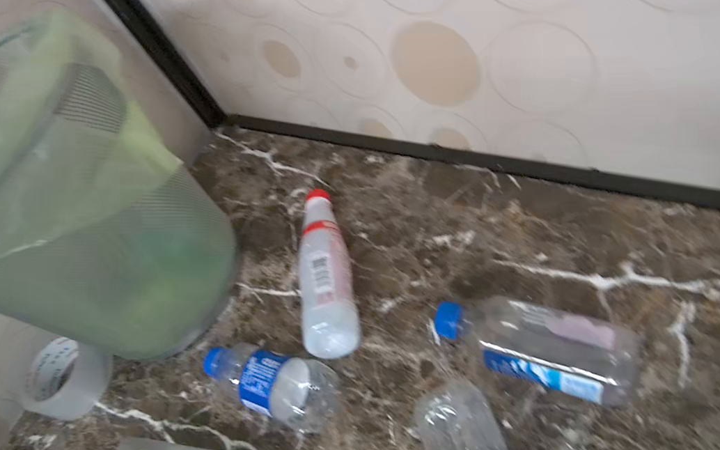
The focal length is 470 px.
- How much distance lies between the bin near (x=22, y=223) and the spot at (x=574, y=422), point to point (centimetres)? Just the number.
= 46.0
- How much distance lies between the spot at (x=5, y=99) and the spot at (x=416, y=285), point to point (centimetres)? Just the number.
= 37.6
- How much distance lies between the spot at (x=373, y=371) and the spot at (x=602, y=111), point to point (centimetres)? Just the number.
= 33.0
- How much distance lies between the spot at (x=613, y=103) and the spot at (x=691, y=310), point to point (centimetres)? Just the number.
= 18.9
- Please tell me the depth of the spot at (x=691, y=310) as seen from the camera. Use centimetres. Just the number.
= 38.9
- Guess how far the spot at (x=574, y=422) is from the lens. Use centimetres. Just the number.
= 37.7
